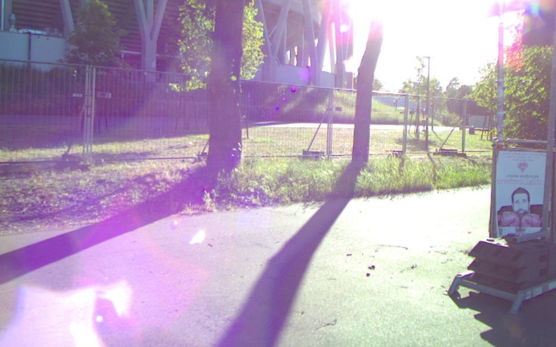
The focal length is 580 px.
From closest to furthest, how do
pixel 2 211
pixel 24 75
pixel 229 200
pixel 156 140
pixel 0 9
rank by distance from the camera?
pixel 2 211
pixel 229 200
pixel 156 140
pixel 24 75
pixel 0 9

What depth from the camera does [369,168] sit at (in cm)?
1230

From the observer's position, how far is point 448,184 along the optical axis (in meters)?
11.9

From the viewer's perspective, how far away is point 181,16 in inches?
372

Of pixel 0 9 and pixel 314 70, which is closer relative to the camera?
pixel 0 9

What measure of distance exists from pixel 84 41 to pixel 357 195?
1486cm

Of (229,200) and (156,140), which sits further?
(156,140)

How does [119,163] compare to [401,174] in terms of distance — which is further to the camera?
[119,163]

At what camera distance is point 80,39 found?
21.3 m

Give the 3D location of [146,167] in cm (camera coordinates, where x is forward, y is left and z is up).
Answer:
(1124, 258, 13)

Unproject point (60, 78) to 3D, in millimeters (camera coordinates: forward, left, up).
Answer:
(47510, 18354, 7677)

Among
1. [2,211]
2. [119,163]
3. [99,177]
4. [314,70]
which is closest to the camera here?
[2,211]

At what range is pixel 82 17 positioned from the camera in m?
22.2

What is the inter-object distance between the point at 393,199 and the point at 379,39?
4462 mm

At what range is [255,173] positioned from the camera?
10.3 m

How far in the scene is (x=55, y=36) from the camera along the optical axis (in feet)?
173

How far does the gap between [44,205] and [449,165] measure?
1019 cm

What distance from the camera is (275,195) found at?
9.16 m

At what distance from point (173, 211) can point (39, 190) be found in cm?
202

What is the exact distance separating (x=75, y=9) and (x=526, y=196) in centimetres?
2039

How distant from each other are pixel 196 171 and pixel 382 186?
3345 millimetres

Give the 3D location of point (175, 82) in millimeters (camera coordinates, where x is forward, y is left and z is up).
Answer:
(9892, 1789, 1522)

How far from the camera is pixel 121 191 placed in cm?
839
